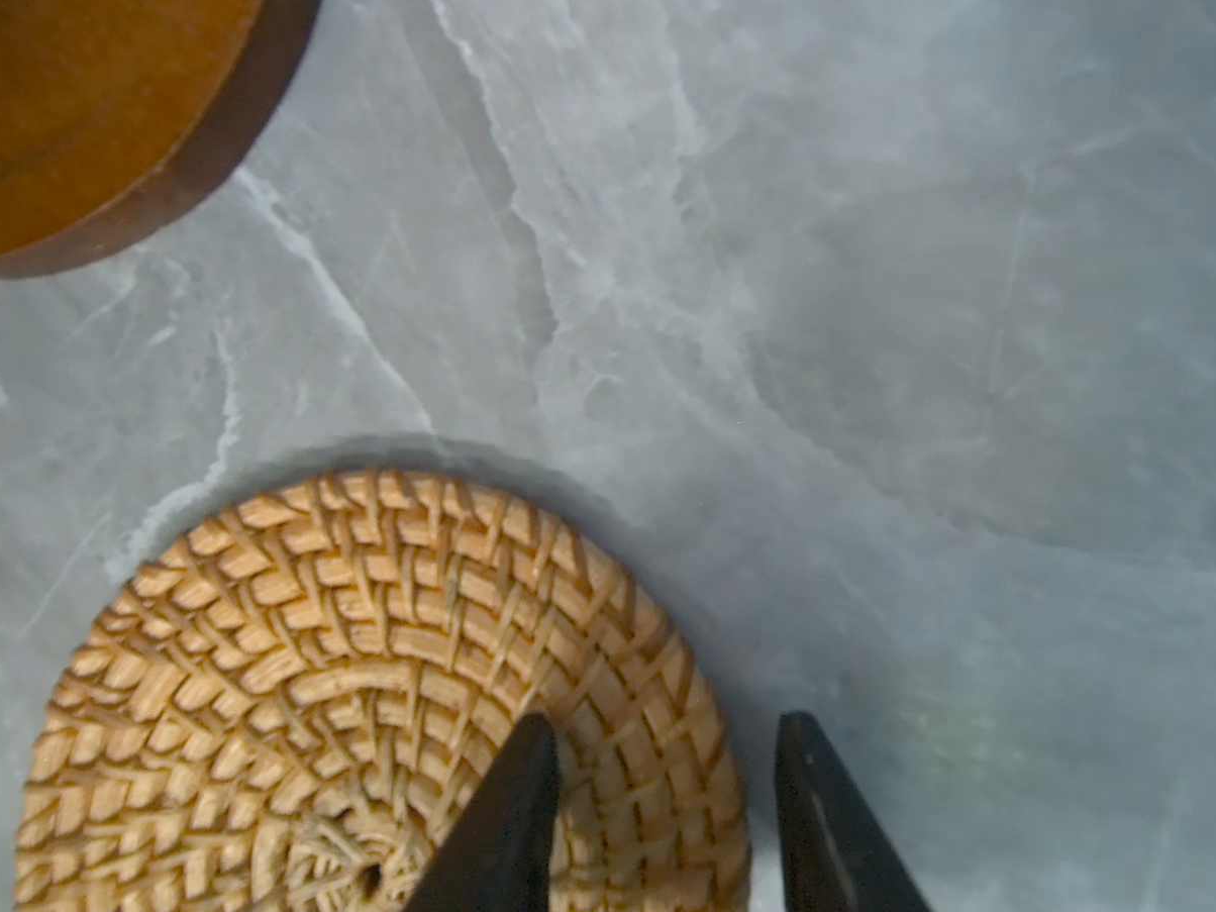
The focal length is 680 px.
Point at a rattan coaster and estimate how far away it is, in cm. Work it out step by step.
Position in the image: (349, 717)
Edges: (41, 727), (726, 727)
Apparent size = 726 - 41 = 685 px
True size ≈ 10.2 cm
Distance = focal length × true size / apparent size = 680 × 10.2 / 685 = 10.1 cm
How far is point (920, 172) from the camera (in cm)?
10.2
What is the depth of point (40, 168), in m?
0.10
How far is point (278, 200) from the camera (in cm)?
10.8
